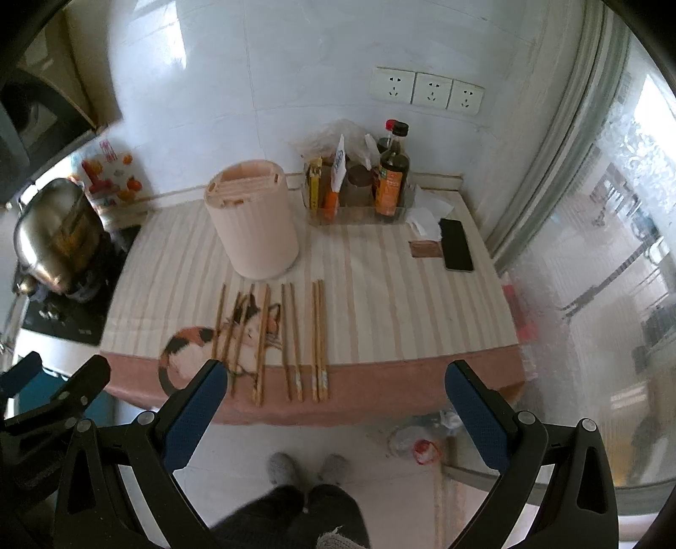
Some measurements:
Could you check which is nearer to the camera, the phone located at (457,244) or the pale utensil holder located at (258,224)? -> In the depth comparison of the phone located at (457,244) and the pale utensil holder located at (258,224), the closer one is the pale utensil holder.
If you measured straight from the striped cloth located at (380,296) to the phone located at (457,244) with a ruler, what would you get? No need to be exact. -> Between the striped cloth located at (380,296) and the phone located at (457,244), the distance is 24 centimeters.
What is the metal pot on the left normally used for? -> It is normally used for cooking food on a stove.
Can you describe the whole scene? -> A kitchen counter covered with a striped cloth with a cat design stands against a pale, shiny wall with power sockets. Thin wooden sticks, a pale holder, a clear container of bottles and packets, and a flat black phone-like object rest on it, with a metal pot on a stove to the left. Black gripper parts frame the bottom of the view, and a person's feet are visible on the floor below.
What's the z-distance of the chopsticks located at (263,338) from the camera? No need to be exact. -> Measured from the camera, the chopsticks located at (263,338) are 45 centimeters away.
Is the striped cloth located at (380,296) at less than 20 centimeters from the camera? -> nope
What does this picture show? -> It shows a robot or hand-held gripper's view of a kitchen counter with a striped cloth, several thin wooden sticks and some containers on it.
